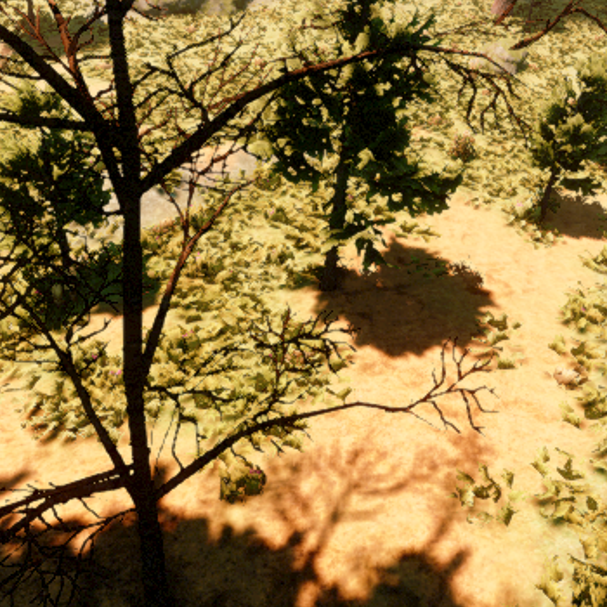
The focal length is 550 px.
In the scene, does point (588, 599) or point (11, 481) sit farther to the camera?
point (11, 481)

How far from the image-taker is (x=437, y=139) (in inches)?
583

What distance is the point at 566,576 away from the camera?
18.4 feet

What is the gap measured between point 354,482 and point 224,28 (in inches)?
801

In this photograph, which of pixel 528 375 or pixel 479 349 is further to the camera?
pixel 479 349

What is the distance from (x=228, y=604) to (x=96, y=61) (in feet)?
63.6

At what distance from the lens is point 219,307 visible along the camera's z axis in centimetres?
984

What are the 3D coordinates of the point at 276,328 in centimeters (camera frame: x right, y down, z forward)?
(-36, 34, 926)

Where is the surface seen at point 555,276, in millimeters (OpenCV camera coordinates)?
(4962, -544, 10266)

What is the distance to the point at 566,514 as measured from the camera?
6.18 metres

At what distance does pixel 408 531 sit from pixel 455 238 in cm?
664

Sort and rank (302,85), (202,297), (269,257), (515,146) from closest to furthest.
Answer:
(302,85) < (202,297) < (269,257) < (515,146)

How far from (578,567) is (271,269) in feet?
22.7

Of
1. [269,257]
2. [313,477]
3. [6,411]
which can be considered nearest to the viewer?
[313,477]

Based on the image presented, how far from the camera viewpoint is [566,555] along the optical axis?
5.80 m

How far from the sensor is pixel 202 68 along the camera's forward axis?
18941mm

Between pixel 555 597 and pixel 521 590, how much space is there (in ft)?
1.15

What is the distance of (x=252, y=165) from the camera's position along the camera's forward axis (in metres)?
13.3

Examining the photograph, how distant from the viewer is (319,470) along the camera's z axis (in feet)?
23.2

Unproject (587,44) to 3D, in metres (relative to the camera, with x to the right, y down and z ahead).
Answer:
(11.66, -10.67, 20.16)

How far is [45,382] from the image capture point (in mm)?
8594

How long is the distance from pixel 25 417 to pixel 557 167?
10109 mm

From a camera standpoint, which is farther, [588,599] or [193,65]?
[193,65]
